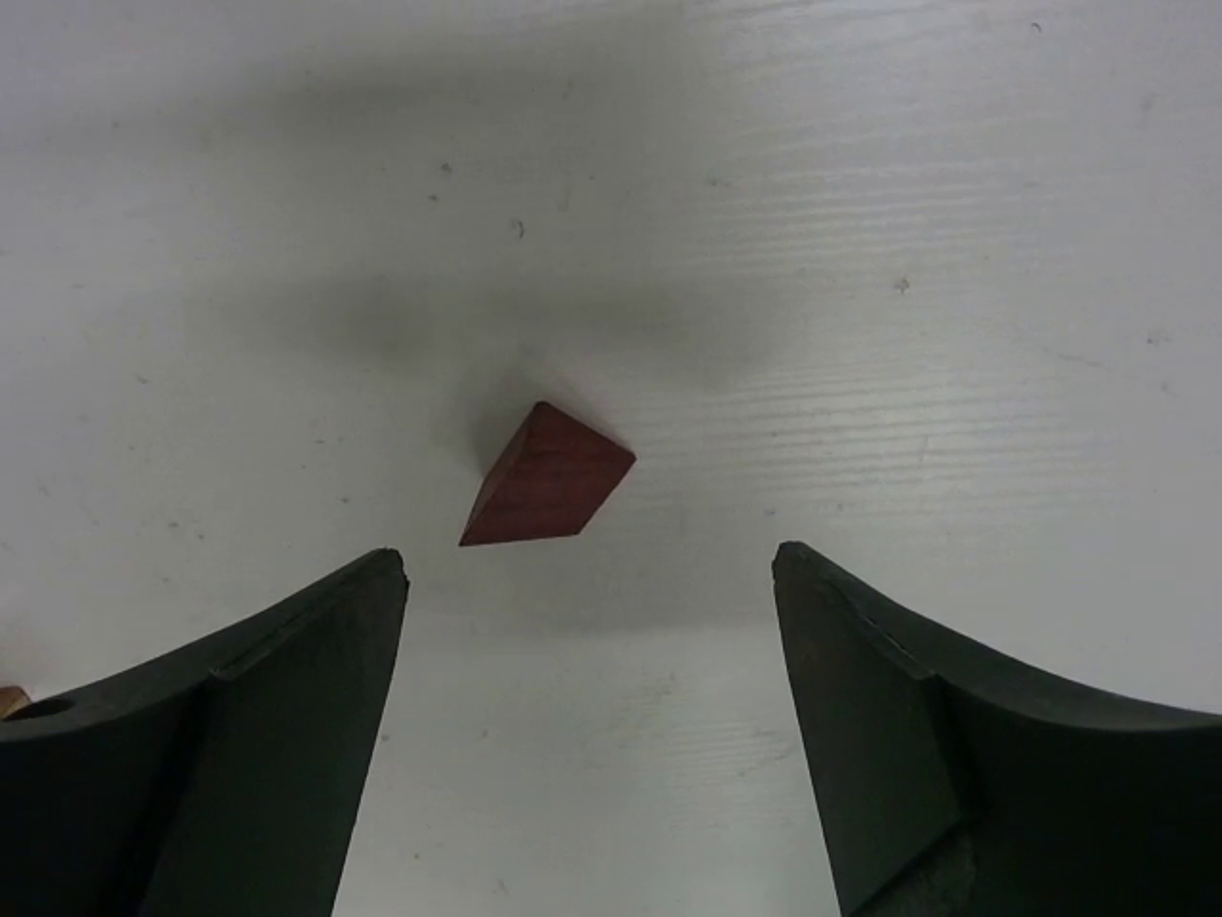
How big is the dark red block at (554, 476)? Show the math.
Actual size ≈ 3.6 cm
Edges: (510, 542), (589, 426)
Size in pixels = sqrt((589 - 510)^2 + (542 - 426)^2) = 140 px
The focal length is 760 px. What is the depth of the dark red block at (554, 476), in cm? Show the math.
Distance = focal length * actual size / size in pixels = 760 * 3.6 / 140 = 19.5 cm
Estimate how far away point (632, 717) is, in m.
0.236
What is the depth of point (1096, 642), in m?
0.218
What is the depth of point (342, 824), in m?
0.115
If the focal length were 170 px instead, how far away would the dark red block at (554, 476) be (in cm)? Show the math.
Distance = focal length * actual size / size in pixels = 170 * 3.6 / 140 = 4.4 cm
